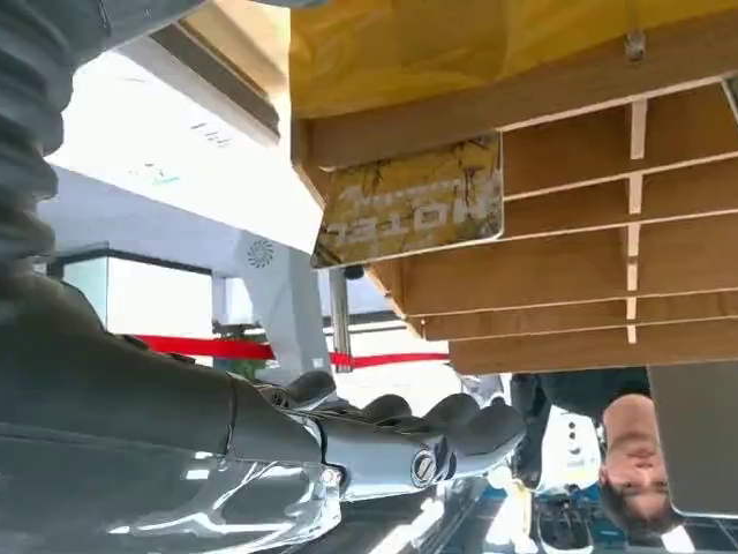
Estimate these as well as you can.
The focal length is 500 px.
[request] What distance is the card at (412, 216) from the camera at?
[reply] 0.137 m.
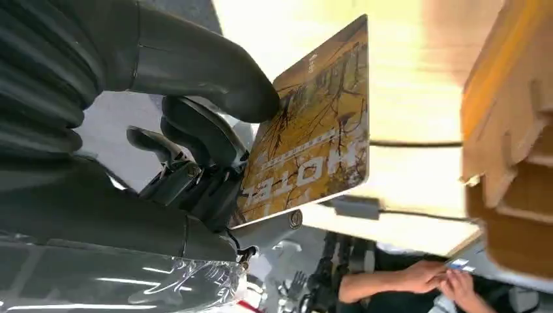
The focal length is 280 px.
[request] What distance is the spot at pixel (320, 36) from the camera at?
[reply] 0.220 m.
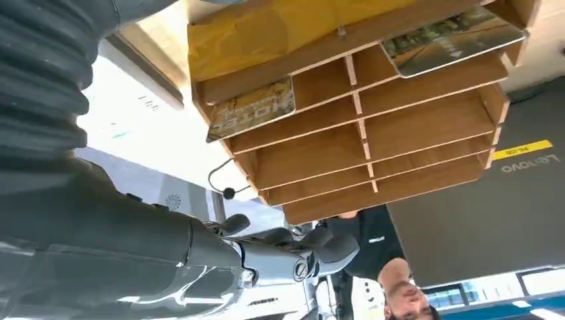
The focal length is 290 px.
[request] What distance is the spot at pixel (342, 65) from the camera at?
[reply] 0.206 m.
